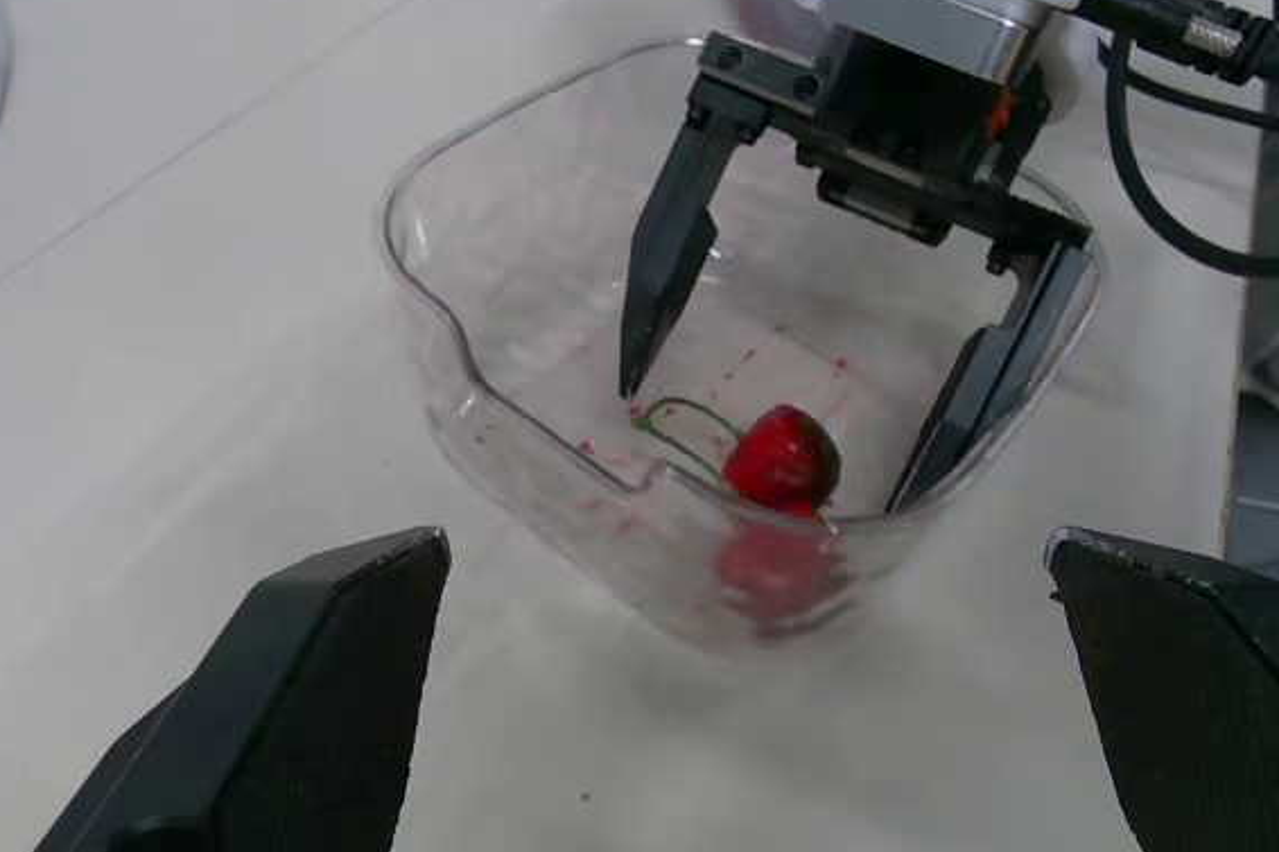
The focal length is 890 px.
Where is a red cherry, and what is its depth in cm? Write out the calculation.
Position in the image: (785, 462)
Edges: (748, 431), (826, 500)
Size in the image = √((826 - 748)² + (500 - 431)²) = 104 px
Actual size ≈ 2.7 cm
Distance = focal length · actual size / size in the image = 890 · 2.7 / 104 = 23.1 cm
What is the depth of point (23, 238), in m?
0.305
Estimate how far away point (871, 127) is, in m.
0.202
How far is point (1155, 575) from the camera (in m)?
0.081
